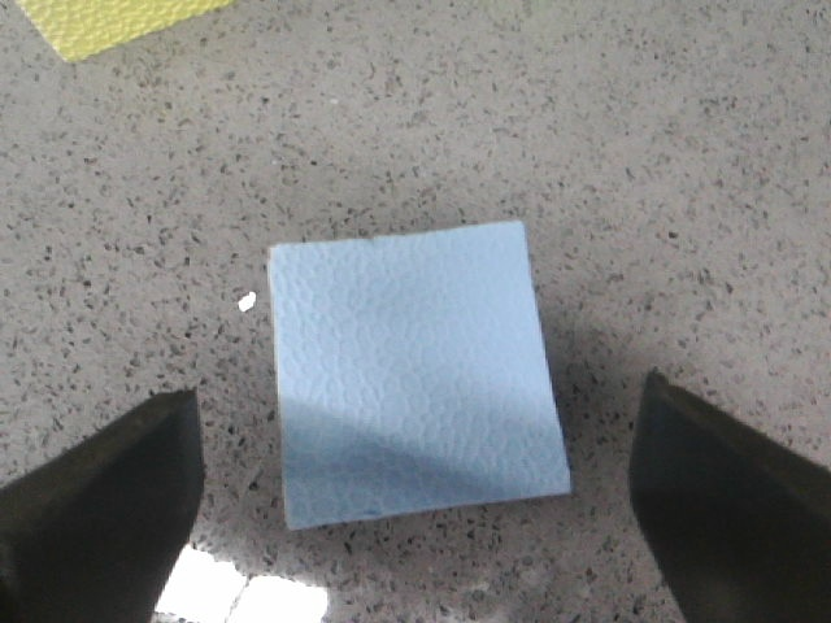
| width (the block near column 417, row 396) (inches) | 2.3 |
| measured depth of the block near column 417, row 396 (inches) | 5.3 |
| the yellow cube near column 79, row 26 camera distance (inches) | 7.9 |
